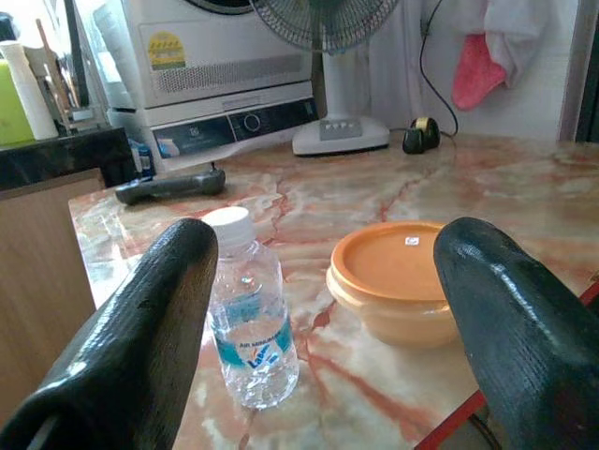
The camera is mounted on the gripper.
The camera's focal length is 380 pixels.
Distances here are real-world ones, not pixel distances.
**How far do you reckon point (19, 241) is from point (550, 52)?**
Somewhere around 54.0 inches.

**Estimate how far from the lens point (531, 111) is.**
Roughly 34.2 inches from the viewpoint.

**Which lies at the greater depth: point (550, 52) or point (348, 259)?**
Probably point (550, 52).

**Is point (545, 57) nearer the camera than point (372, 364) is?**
no

